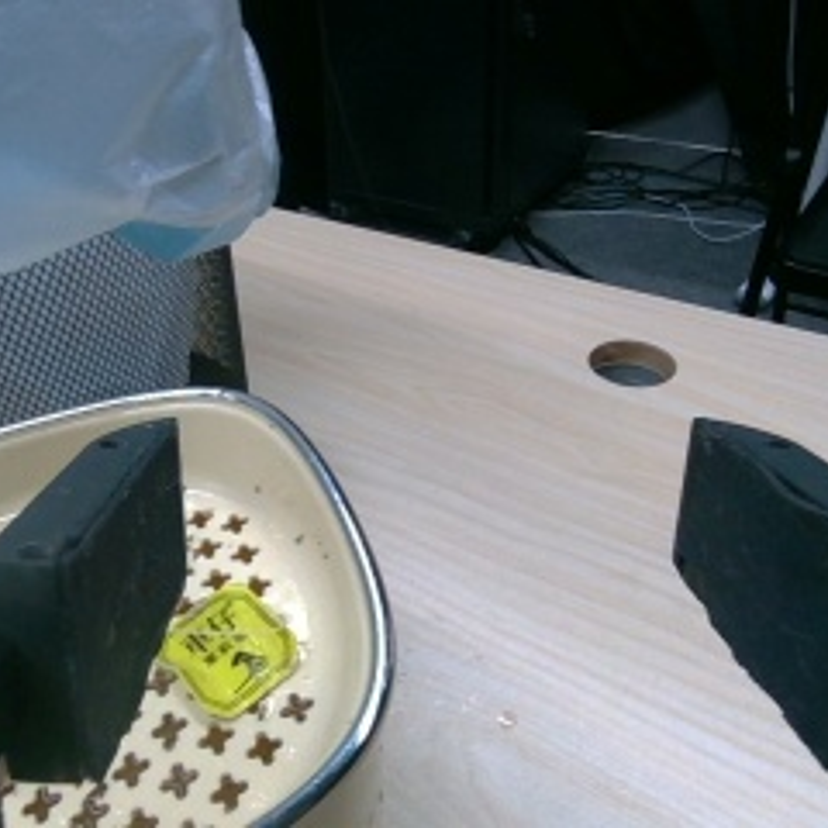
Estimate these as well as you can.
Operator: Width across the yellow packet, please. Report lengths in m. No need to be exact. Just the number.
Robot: 0.03
